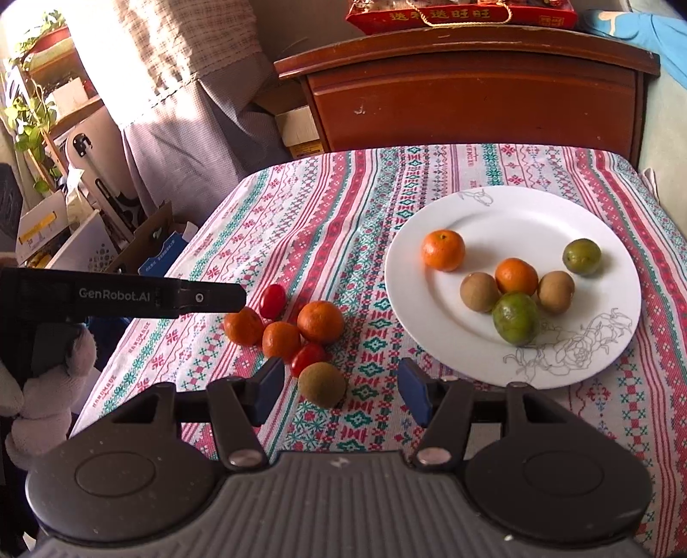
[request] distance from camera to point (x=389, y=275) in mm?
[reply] Around 233 millimeters
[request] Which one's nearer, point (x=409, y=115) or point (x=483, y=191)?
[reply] Point (x=483, y=191)
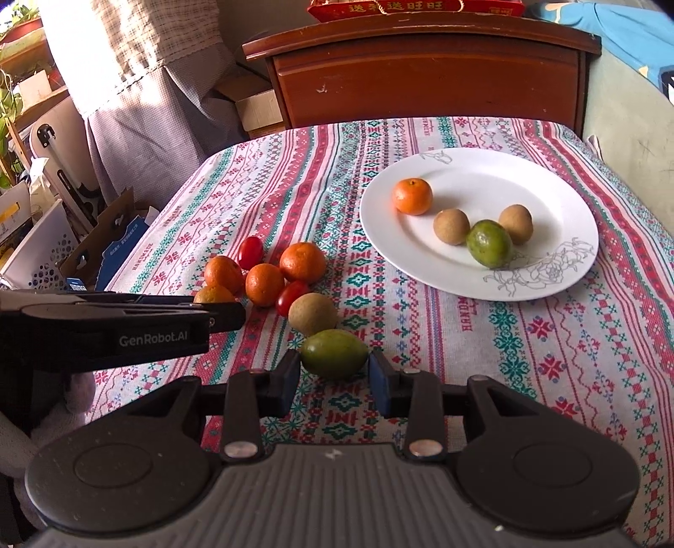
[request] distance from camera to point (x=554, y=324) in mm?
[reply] Around 158 millimeters
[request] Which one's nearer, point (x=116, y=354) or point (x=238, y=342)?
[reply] Point (x=116, y=354)
